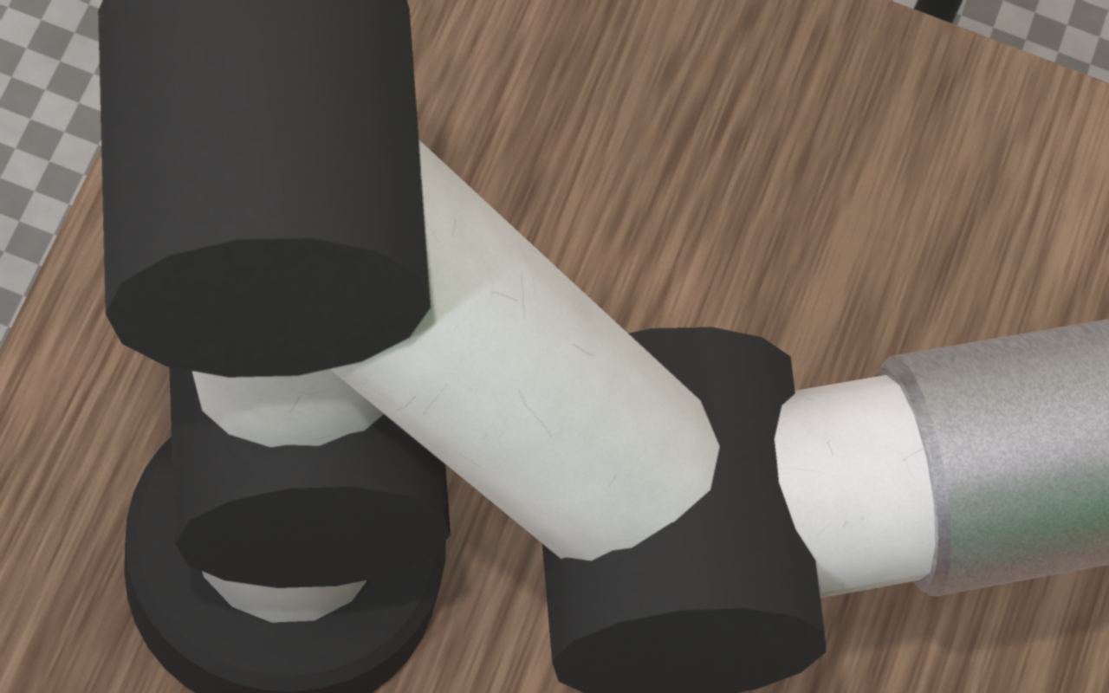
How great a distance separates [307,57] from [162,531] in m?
0.300

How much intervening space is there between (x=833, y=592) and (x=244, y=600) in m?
0.201

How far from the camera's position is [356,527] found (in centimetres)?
93.0

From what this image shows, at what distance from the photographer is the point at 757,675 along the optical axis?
37.20 inches

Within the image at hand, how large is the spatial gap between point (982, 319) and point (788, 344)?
73mm

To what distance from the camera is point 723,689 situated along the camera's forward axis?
37.56 inches

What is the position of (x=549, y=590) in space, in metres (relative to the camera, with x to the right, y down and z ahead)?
(-0.001, 0.071, 0.925)

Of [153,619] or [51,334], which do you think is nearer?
[153,619]

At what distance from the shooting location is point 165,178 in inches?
30.36

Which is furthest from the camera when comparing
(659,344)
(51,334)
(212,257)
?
(51,334)

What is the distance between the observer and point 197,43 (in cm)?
78.3

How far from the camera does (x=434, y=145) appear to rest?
3.796 ft

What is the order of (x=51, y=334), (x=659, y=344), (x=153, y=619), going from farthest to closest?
(x=51, y=334) > (x=153, y=619) > (x=659, y=344)

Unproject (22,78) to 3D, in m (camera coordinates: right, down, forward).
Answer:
(-0.348, -0.176, 2.094)

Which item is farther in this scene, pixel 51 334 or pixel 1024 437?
pixel 51 334

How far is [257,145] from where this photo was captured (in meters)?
0.769

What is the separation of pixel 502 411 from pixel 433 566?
0.207 m

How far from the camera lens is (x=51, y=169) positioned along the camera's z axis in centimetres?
206.9

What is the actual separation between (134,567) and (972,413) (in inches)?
11.27

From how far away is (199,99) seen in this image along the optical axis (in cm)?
77.7

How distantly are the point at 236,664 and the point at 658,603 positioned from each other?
19.1cm

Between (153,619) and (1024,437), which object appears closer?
(1024,437)

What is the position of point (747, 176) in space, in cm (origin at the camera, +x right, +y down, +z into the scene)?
(7.0, -6.2, 116.8)
